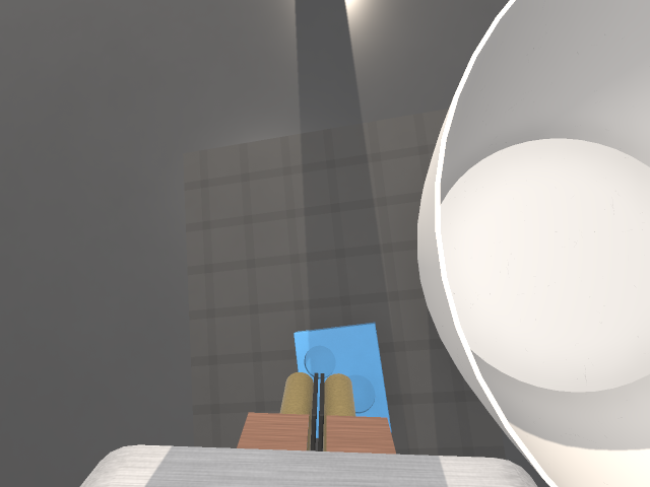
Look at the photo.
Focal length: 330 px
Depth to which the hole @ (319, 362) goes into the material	0.004 meters
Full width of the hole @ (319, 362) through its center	0.027 meters
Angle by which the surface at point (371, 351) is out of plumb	90 deg
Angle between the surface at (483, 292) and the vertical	90 deg
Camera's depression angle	78 deg
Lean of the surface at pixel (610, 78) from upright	9 deg
